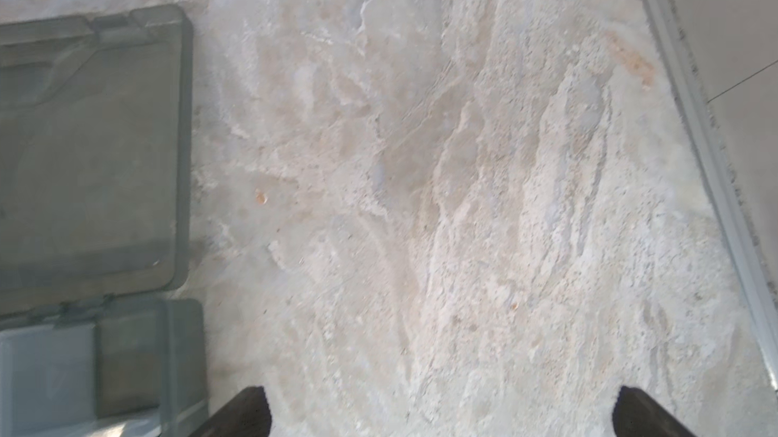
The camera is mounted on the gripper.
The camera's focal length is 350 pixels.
### so is the lid at (x=71, y=108) left of the tool tip or what
(yes/no)
Yes.

### What's the remaining forward stroke to the lid at (x=71, y=108) in cm?
21.1cm more.

